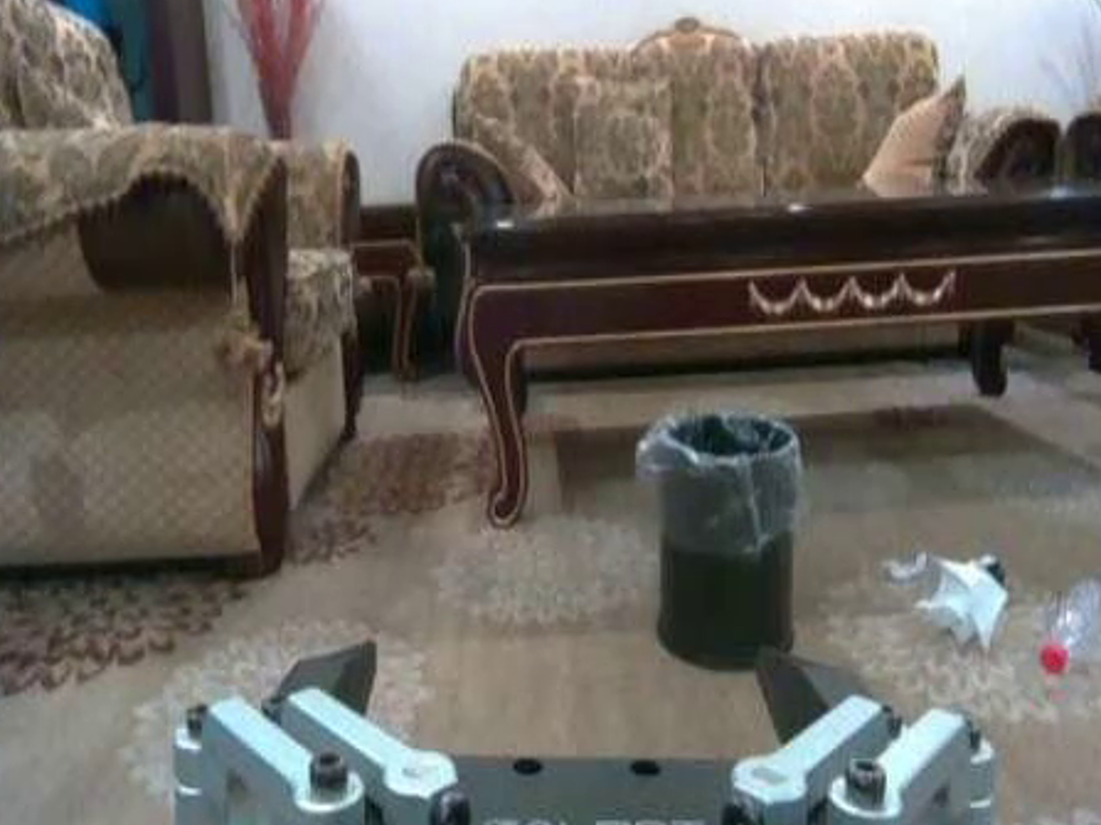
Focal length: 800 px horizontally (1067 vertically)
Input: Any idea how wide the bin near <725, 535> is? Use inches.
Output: 8.1 in
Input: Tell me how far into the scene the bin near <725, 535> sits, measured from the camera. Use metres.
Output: 1.184 m
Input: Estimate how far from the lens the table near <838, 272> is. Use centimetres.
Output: 169.3 cm
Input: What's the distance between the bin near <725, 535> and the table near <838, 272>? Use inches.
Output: 28.3 in
